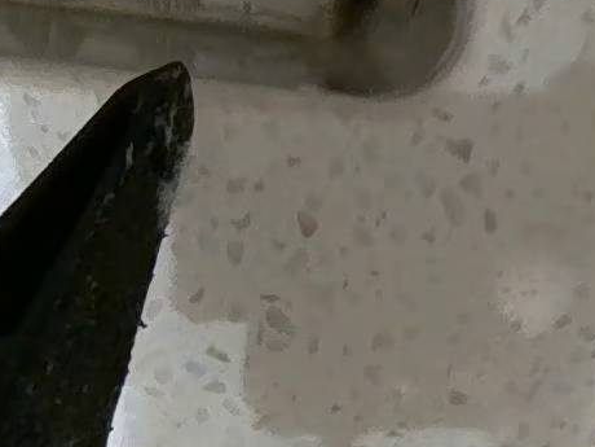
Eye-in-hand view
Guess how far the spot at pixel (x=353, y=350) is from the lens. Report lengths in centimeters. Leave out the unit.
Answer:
14.5
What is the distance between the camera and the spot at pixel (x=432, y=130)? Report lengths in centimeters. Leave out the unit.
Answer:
13.9
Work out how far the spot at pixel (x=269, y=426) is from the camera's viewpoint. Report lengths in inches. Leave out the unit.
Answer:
5.8
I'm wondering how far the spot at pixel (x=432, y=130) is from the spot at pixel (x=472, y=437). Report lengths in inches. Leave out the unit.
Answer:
2.1
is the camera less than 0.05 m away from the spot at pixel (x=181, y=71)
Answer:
No.
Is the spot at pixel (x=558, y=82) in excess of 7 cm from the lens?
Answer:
Yes.
